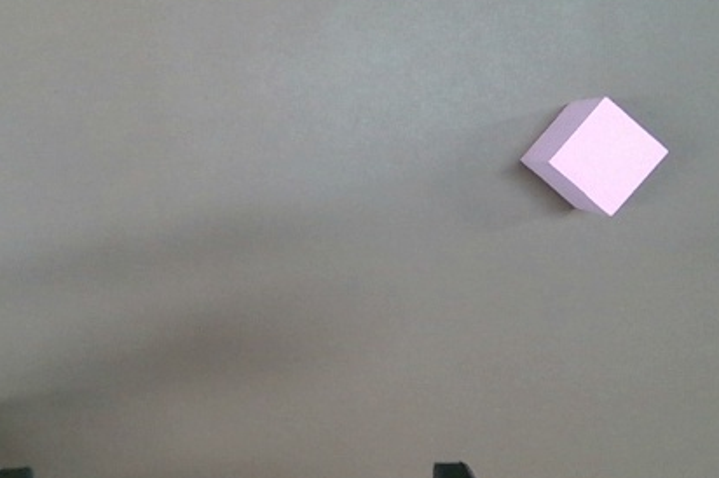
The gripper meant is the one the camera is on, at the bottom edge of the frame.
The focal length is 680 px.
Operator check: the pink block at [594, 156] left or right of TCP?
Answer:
In this image, the pink block at [594, 156] sits on the gripper's right.
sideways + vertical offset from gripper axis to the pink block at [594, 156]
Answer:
The sideways and vertical offset from the gripper's axis to the pink block at [594, 156] is 23.0 cm to the right and 7.4 cm up.
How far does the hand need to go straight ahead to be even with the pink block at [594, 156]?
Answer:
In the pointing direction, the distance still to close between the jaws and the pink block at [594, 156] is 31.1 cm.
